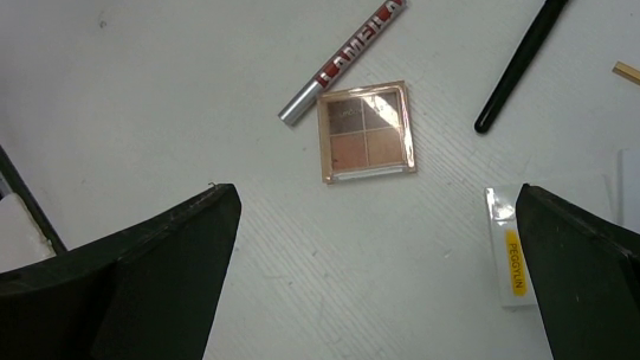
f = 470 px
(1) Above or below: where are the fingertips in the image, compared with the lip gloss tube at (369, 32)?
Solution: Below
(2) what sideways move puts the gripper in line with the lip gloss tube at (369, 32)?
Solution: 0.5 cm left
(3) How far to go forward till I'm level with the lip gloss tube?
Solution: Around 20.5 cm
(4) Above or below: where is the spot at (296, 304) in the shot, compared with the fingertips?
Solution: Below
